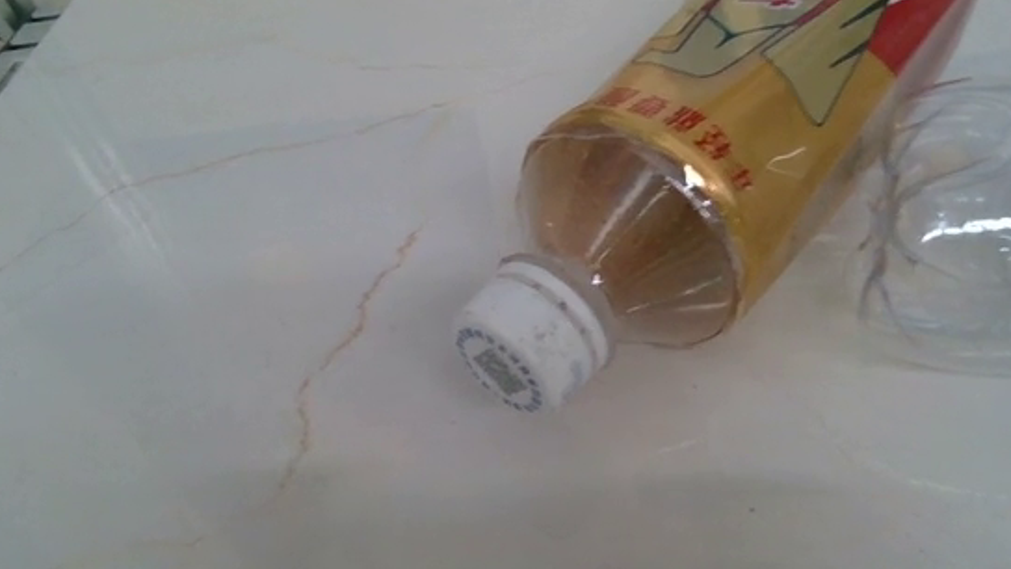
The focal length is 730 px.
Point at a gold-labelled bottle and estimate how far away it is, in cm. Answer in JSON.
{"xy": [764, 118], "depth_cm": 15.1}
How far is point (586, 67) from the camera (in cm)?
27.7
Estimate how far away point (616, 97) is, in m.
0.156
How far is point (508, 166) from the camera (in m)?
0.247
